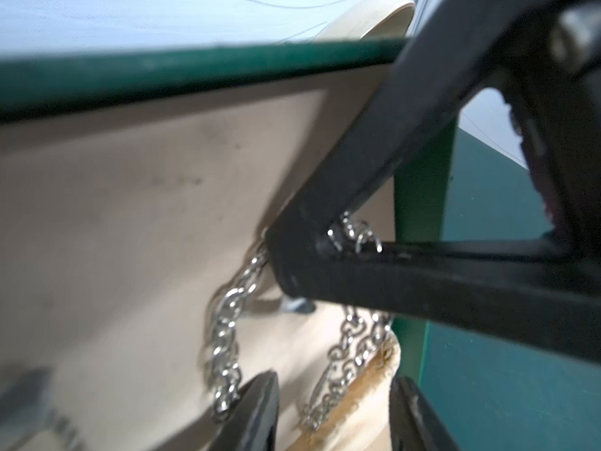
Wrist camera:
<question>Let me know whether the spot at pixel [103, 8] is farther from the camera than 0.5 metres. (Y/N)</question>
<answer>N</answer>
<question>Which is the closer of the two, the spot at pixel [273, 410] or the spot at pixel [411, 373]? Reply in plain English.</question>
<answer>That would be the spot at pixel [273, 410].</answer>
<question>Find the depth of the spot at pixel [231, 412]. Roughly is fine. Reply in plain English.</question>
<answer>I'd say 0.10 metres.</answer>
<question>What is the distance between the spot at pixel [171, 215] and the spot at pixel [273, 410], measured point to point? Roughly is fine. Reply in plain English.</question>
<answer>They're about 0.06 metres apart.</answer>
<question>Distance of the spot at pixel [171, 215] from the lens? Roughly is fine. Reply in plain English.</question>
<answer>About 0.07 metres from the camera.</answer>
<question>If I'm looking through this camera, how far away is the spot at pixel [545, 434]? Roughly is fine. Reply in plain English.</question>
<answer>Maybe 0.21 metres.</answer>
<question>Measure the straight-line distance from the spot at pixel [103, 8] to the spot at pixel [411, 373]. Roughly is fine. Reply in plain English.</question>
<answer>About 0.35 metres.</answer>
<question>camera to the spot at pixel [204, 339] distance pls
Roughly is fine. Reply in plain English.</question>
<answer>Somewhere near 0.08 metres.</answer>
